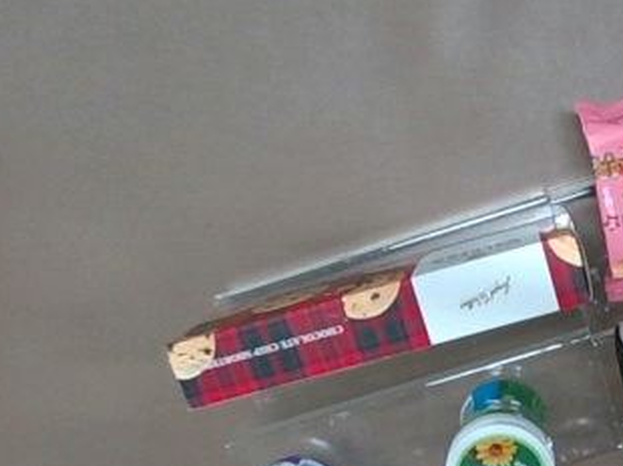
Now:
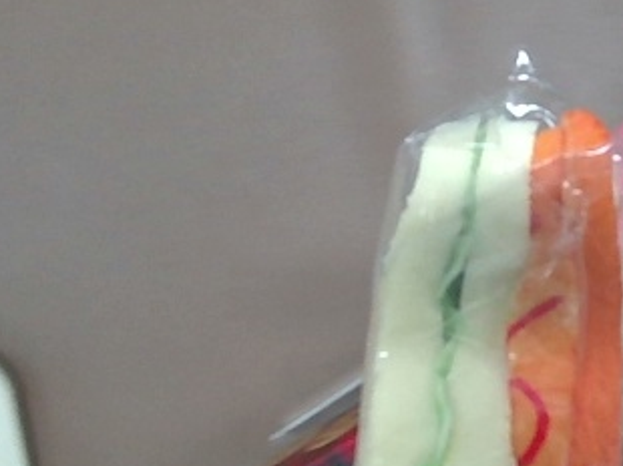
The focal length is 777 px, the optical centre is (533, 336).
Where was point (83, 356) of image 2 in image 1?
[41, 165]
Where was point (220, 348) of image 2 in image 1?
[185, 196]
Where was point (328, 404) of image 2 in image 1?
[284, 278]
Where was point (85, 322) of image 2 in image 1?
[53, 131]
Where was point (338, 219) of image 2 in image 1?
[340, 105]
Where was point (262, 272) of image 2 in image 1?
[249, 134]
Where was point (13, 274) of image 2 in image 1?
out of view
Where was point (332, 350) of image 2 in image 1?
[297, 230]
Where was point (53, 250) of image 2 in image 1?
[40, 49]
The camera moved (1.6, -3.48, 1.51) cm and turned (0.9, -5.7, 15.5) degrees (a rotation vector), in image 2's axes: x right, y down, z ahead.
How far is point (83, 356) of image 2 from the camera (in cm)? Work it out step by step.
Match in image 1: (41, 165)
Lens distortion: small
Without the rotation = (41, 165) rotated by (-0.9, 5.7, -15.5) degrees = (119, 306)
Disparity in y = 306 - 356 = -50 px
Pixels from centre = 306 - 336 = -30 px
Depth = (focal length * move down - pixels from centre * move ahead) / disparity = (777 * (-3.48) - (-30) * 1.51) / (-50) = (-2703.96 - (-45.3)) / (-50) = -2658.66 / (-50) = 53.2 cm
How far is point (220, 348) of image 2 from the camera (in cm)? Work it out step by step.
Match in image 1: (185, 196)
Lens distortion: small
Without the rotation = (185, 196) rotated by (-0.9, 5.7, -15.5) degrees = (252, 298)
Disparity in y = 298 - 348 = -50 px
Pixels from centre = 298 - 336 = -38 px
Depth = (focal length * move down - pixels from centre * move ahead) / disparity = (777 * (-3.48) - (-38) * 1.51) / (-50) = (-2703.96 - (-57.38)) / (-50) = -2646.58 / (-50) = 52.9 cm
